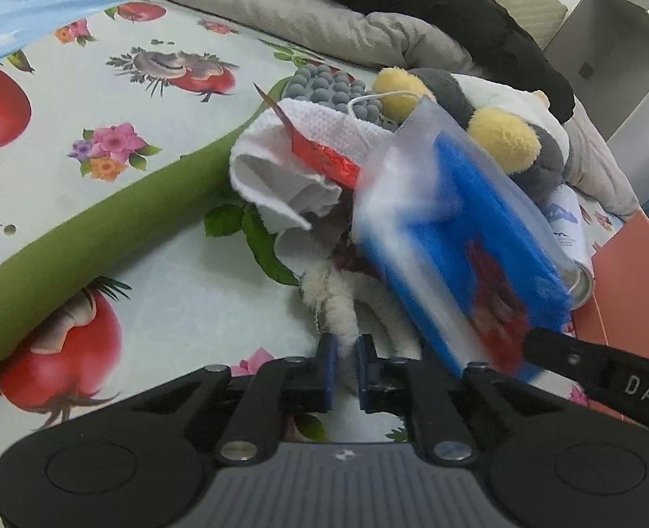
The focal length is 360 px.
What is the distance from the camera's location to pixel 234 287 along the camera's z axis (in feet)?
0.587

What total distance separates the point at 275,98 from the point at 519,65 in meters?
0.398

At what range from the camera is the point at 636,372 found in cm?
7.8

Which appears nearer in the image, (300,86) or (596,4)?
(300,86)

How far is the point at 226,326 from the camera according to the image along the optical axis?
0.164 metres

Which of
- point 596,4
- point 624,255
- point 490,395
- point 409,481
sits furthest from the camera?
point 596,4

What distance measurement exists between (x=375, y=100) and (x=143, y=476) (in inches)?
11.38

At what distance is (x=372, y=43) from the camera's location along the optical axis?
426 mm

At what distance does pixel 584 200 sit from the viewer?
590mm

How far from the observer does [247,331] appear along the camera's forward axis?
0.548ft

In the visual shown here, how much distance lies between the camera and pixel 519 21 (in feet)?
4.460

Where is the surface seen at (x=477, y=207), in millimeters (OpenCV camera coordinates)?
(78, -29, 172)

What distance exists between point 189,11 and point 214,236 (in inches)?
15.03

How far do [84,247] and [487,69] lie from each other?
0.549m

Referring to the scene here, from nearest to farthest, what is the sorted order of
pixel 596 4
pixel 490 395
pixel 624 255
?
pixel 490 395
pixel 624 255
pixel 596 4

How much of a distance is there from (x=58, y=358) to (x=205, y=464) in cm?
10.9

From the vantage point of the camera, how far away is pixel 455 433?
2.52 inches

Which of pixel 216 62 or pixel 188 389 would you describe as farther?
pixel 216 62

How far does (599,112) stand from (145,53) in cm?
220.1

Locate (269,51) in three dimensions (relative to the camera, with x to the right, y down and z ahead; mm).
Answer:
(-67, -243, 361)

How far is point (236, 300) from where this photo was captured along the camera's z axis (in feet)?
0.574

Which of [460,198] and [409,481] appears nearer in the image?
[409,481]

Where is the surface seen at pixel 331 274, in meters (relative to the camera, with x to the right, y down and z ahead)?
(0.003, 0.005, 0.184)
